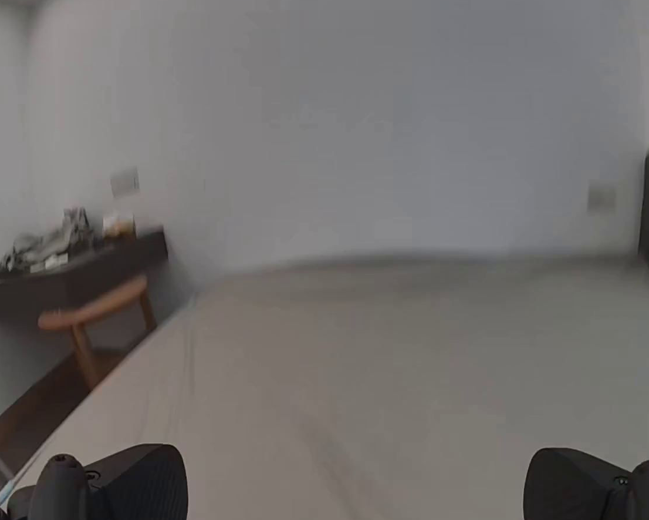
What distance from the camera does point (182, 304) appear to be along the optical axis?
1566 millimetres

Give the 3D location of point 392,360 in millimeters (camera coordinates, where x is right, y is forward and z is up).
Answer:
(145, 687, -216)

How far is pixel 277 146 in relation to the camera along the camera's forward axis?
129.7 cm

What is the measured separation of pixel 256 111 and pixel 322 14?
48.3 centimetres

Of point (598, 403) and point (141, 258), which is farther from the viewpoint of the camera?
point (141, 258)

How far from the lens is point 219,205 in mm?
1398

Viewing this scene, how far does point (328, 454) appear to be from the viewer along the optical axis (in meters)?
0.456

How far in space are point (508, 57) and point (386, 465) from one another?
144.7 cm

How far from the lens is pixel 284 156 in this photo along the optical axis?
1305 mm

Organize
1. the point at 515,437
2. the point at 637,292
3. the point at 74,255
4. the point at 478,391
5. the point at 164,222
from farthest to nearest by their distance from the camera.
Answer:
the point at 164,222, the point at 74,255, the point at 637,292, the point at 478,391, the point at 515,437

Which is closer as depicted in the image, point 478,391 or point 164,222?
point 478,391

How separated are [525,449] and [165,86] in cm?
171.7

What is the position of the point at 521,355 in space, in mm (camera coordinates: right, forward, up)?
(428, 621, -202)

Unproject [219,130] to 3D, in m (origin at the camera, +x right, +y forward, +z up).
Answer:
(-0.443, 1.305, 0.546)

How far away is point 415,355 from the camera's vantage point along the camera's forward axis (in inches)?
27.18

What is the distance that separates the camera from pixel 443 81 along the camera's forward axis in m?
1.135

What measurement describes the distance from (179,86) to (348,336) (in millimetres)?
1266

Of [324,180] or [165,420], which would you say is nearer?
[165,420]

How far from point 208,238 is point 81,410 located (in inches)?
37.76

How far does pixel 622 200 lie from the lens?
112.1cm

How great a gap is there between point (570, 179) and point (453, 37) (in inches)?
30.33

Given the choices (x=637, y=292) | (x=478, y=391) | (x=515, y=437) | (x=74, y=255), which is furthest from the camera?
(x=74, y=255)

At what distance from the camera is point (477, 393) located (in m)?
0.537
